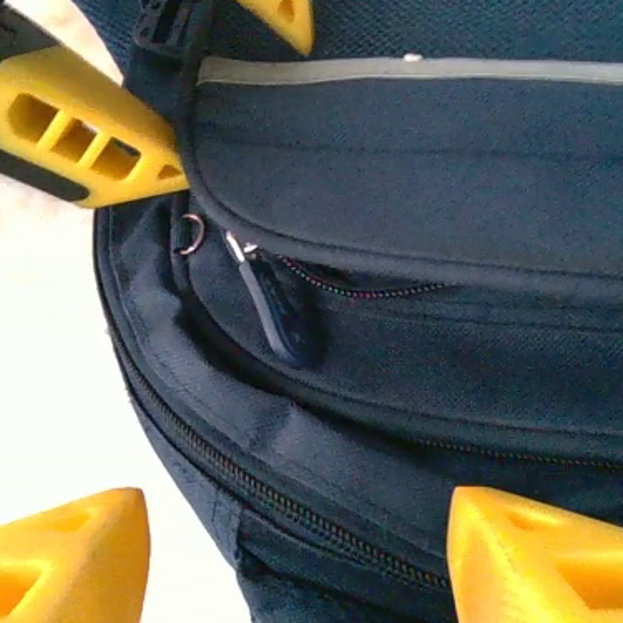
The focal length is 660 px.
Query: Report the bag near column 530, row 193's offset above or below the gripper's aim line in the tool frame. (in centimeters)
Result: 2.7 centimeters up
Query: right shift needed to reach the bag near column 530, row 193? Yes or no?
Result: yes
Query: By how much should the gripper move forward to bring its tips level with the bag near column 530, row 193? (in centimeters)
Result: 6.4 centimeters
